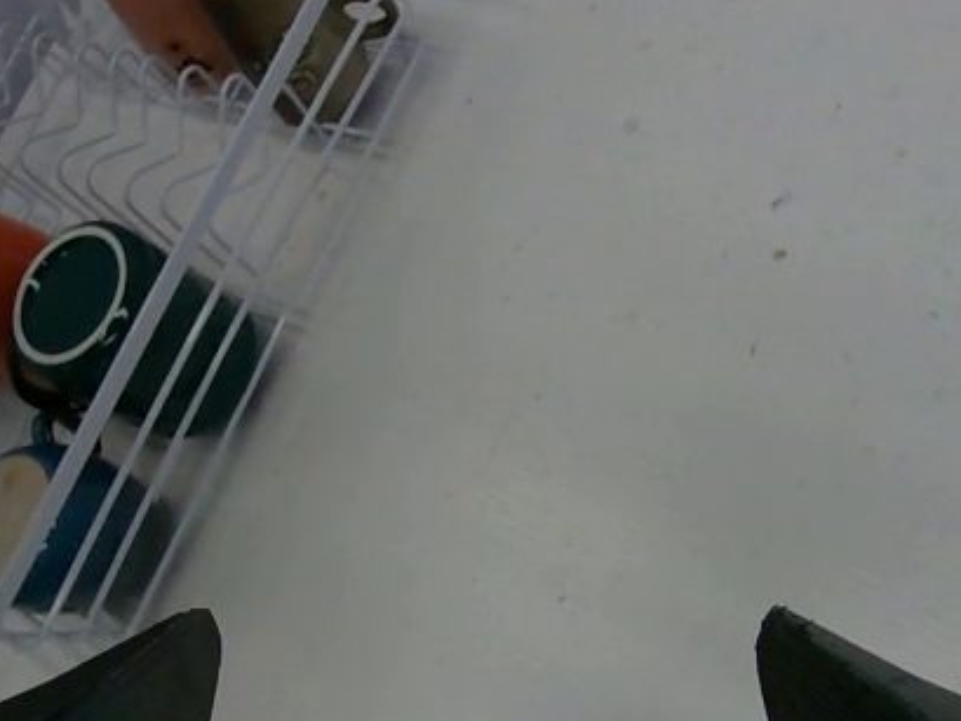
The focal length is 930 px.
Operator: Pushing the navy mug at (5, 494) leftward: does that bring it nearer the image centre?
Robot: no
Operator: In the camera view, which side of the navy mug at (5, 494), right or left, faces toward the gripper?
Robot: right
